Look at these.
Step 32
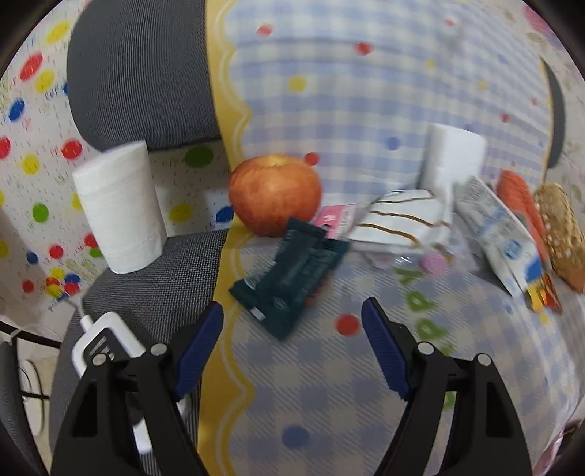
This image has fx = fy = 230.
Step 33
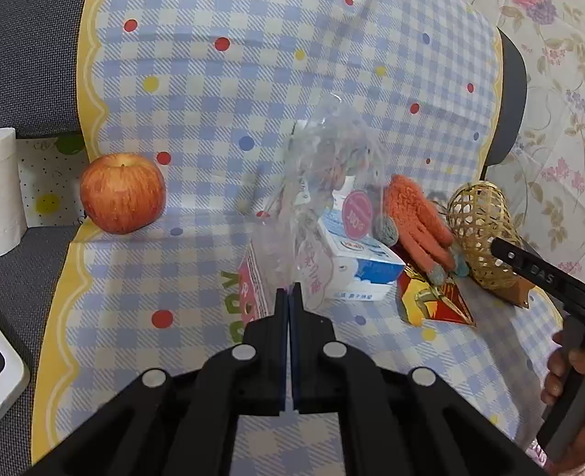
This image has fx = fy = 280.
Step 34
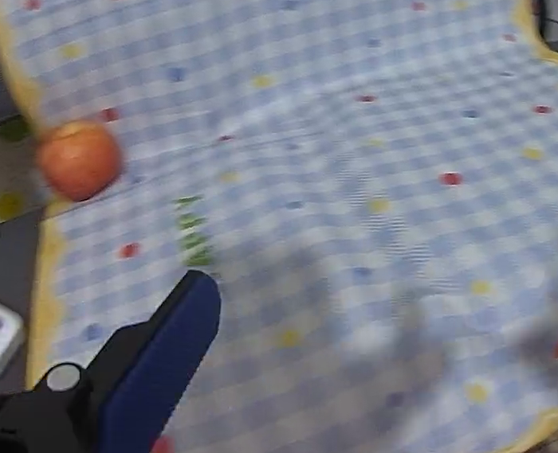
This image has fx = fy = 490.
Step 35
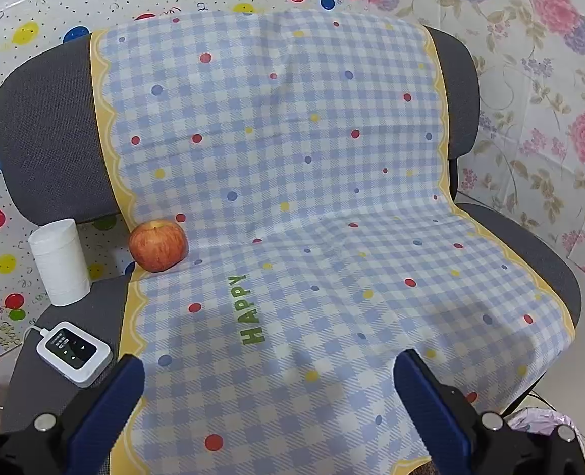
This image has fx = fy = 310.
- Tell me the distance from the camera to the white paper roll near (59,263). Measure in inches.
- 12.5 inches.
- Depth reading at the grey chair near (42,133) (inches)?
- 11.9 inches.
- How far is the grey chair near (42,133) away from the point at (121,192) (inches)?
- 5.9 inches.
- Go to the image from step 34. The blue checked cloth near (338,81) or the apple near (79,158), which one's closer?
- The apple.
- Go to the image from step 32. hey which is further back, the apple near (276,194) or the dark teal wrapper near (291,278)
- The apple.
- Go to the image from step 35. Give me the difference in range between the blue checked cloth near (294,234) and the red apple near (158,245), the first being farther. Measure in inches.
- 3.6 inches.
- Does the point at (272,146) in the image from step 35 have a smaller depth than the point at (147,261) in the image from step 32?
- No.
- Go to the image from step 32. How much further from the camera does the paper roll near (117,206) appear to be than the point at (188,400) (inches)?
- 1.3 inches.
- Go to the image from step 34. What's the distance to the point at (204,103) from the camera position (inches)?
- 18.5 inches.
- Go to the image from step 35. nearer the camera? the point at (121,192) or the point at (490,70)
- The point at (121,192).
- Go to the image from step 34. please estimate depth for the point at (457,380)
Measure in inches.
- 10.6 inches.
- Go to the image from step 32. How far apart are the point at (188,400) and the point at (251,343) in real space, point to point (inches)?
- 2.2 inches.
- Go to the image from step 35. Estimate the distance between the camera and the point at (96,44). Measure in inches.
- 12.0 inches.
